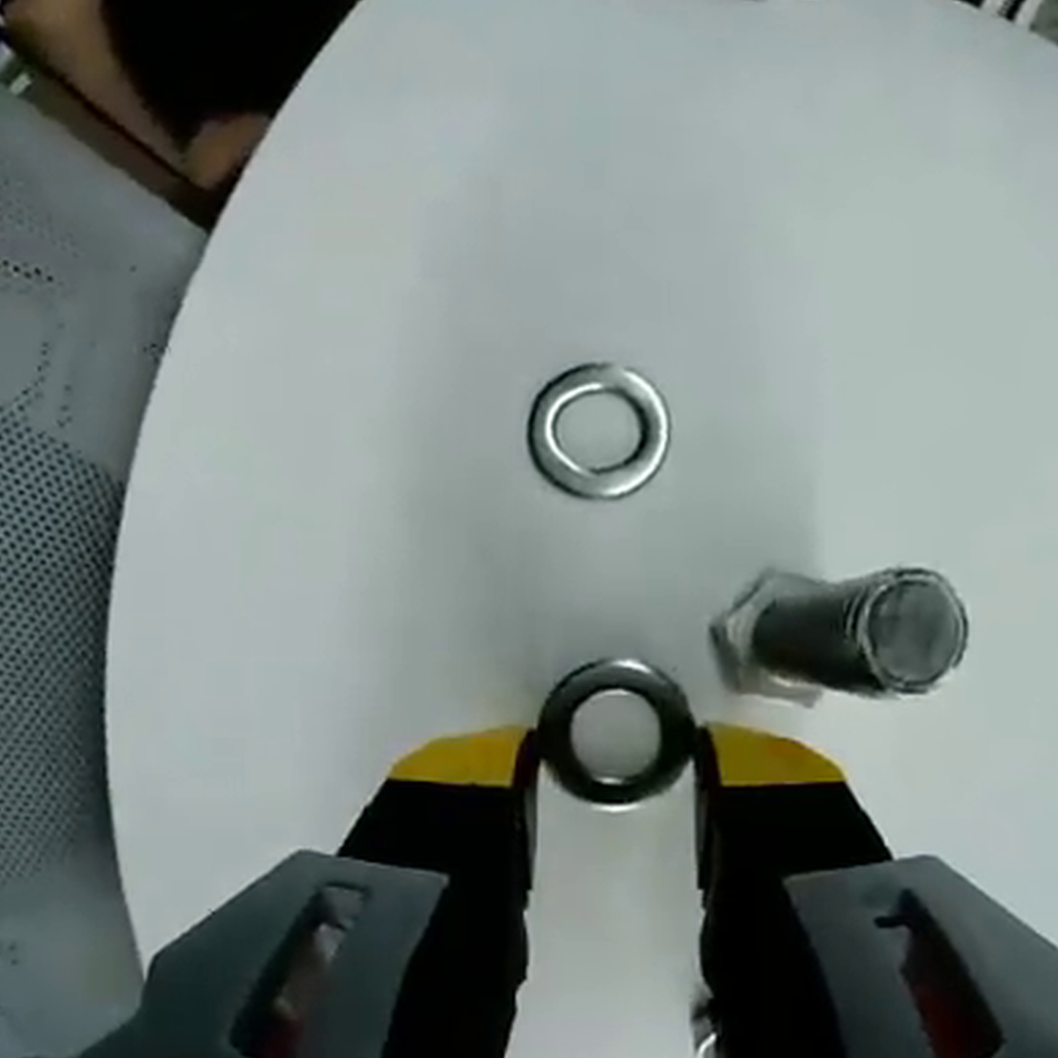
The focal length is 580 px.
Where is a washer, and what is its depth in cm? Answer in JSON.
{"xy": [592, 381], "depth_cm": 15.0}
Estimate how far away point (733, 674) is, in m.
0.128
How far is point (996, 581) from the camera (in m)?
0.133
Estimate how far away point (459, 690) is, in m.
0.129
